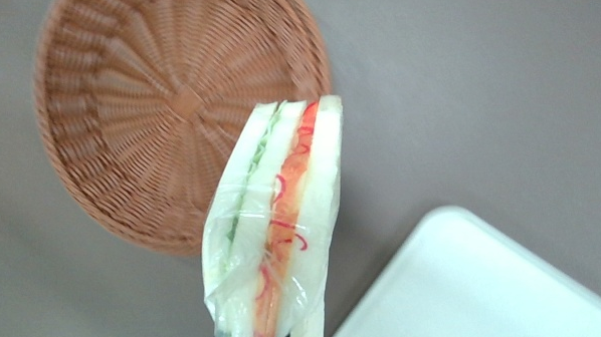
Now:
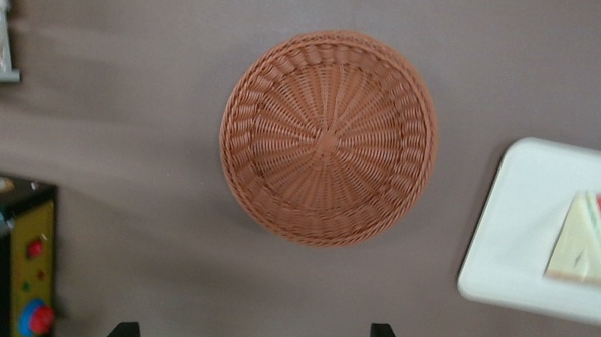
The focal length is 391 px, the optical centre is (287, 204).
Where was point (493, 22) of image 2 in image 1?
[464, 25]
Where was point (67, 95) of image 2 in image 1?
out of view
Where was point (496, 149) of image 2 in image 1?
[418, 207]
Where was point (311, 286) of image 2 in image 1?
[121, 293]
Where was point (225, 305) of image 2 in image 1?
[12, 273]
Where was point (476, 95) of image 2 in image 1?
[411, 119]
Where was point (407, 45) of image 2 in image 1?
[338, 14]
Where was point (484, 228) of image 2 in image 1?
[367, 309]
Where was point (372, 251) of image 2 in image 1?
hidden
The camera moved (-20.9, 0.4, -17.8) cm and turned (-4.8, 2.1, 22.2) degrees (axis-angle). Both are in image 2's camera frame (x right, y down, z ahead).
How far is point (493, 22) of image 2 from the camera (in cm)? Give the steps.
Same point in image 1: (464, 25)
Lens distortion: small
With the camera's turn undone = (464, 25) rotated by (4.8, -2.1, -22.2) degrees = (366, -67)
Parallax in x = 366 - 493 = -127 px
Pixels from centre = 366 - 287 = 79 px
Depth = (focal length * move right - pixels from centre * move ahead) / parallax = (391 * (-20.9) - 79 * (-17.8)) / (-127) = (-8171.9 - (-1406.2)) / (-127) = -6765.7 / (-127) = 53.3 cm
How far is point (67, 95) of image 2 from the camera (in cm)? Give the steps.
Same point in image 1: out of view, so can't triangulate
Depth: about 56.9 cm
